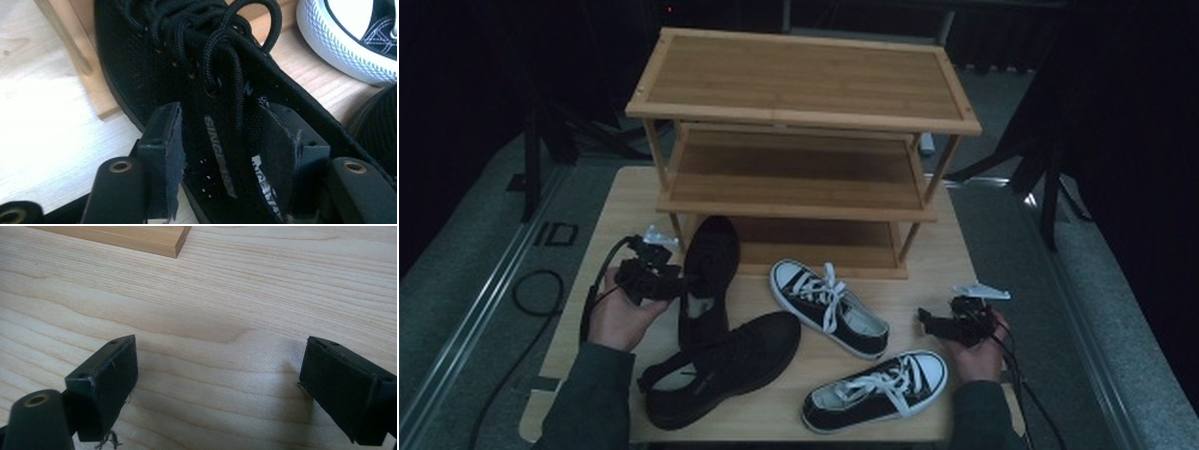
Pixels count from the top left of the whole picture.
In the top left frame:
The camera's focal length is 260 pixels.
Along the camera's viewing axis, the spot at pixel <162, 154> is 0.08 m out.
Relative to the camera, the spot at pixel <59, 158> sits at a depth of 0.20 m.
The estimated depth of the spot at pixel <72, 133> from the camera is 0.20 m.
Relative to the camera, the spot at pixel <1, 54> sits at a depth of 0.22 m.
The image puts the spot at pixel <103, 156> at a depth of 0.20 m.
From where the picture was taken, the spot at pixel <344, 48> is about 0.21 m away.
The camera is separated from the spot at pixel <383, 48> by 0.21 m.
